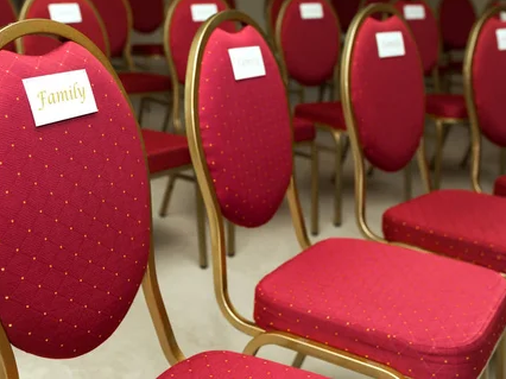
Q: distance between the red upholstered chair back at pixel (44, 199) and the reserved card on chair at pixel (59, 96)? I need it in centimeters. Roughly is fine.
16 cm.

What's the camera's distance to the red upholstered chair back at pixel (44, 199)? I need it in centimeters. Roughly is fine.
155 cm.

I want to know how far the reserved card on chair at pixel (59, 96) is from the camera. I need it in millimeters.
1589 mm.

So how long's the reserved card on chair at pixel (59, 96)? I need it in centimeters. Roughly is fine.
10 cm.

